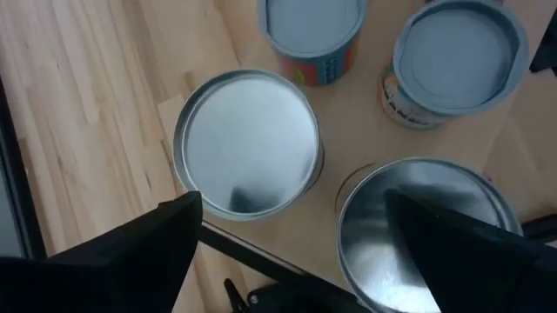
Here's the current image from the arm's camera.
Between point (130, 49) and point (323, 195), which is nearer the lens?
point (323, 195)

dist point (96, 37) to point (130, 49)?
6.7 cm

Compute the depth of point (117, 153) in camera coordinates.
42.1 cm

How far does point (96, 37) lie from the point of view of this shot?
43.9 cm

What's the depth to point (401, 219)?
10.6 cm

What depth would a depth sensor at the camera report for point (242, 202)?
13.1 cm

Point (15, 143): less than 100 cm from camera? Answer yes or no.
yes

